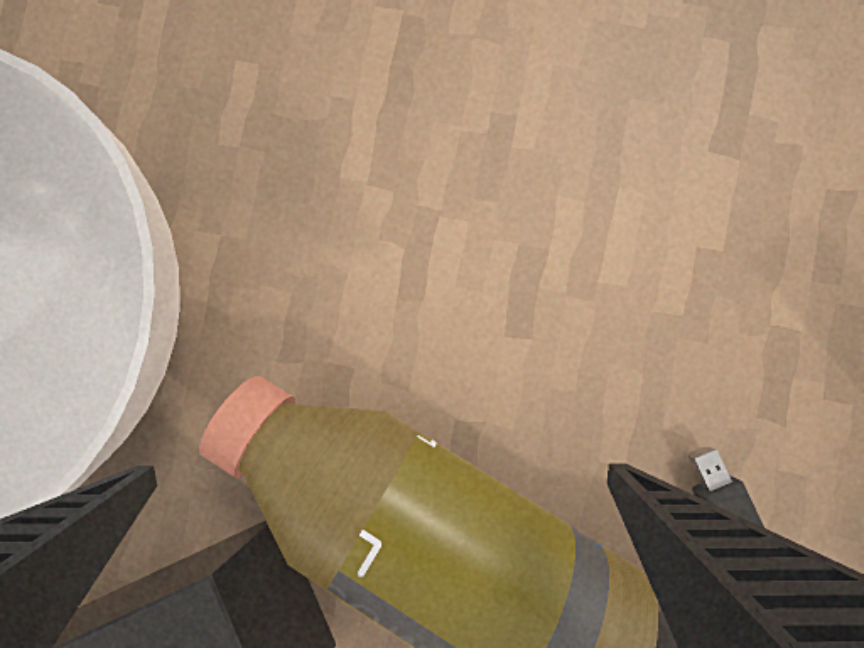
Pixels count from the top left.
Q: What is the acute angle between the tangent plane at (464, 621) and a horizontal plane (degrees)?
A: 6°
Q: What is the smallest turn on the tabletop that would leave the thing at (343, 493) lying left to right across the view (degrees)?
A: 31°
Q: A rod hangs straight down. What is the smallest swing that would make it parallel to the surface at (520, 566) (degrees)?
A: 55°
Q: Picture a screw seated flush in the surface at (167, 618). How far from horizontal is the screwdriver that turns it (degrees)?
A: 90°
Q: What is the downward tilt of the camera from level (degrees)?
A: 85°
